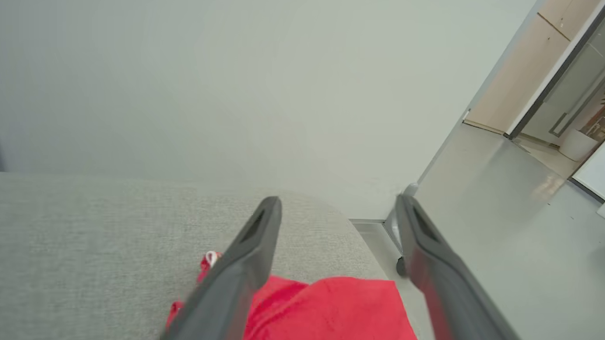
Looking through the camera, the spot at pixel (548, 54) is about 273.0cm away.
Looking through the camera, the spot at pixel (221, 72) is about 54.2cm away.
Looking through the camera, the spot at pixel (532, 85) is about 293.9cm away.
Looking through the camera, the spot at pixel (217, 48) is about 51.7cm away.
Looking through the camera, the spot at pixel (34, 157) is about 54.2cm away.
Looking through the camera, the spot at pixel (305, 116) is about 64.4cm away.
